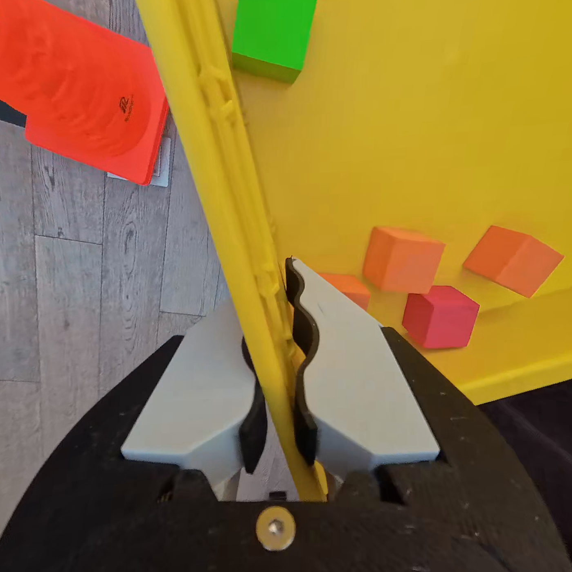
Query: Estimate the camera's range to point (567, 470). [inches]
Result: 9.8 in.
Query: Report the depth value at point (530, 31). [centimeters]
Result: The camera is 15.3 cm from point (530, 31).
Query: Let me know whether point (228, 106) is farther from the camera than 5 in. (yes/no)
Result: No.
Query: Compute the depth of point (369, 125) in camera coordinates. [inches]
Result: 6.1 in from the camera.
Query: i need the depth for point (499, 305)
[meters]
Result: Depth: 0.202 m.
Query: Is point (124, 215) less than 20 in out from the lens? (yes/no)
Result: No.
